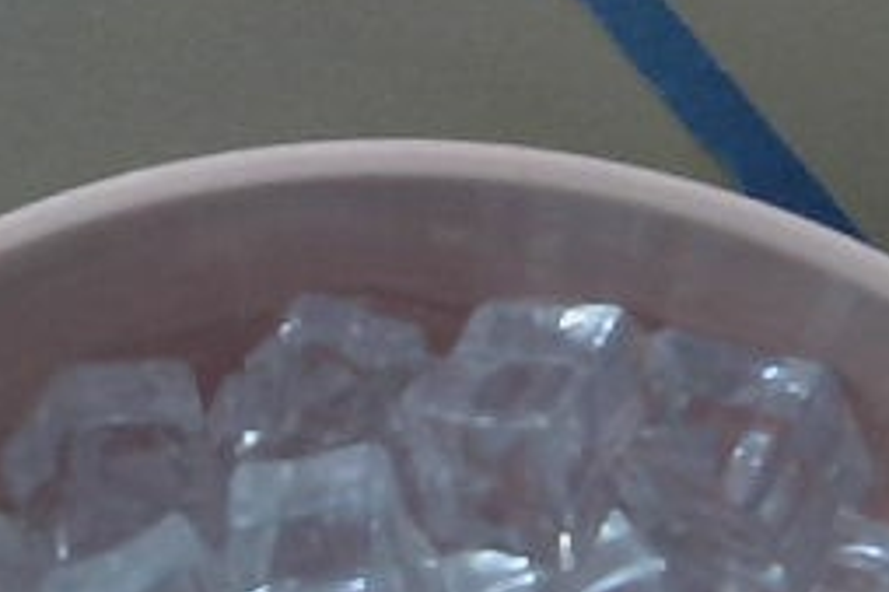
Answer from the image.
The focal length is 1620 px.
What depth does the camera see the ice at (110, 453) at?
About 8.0 inches from the camera.
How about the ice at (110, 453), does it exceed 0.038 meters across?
Nope.
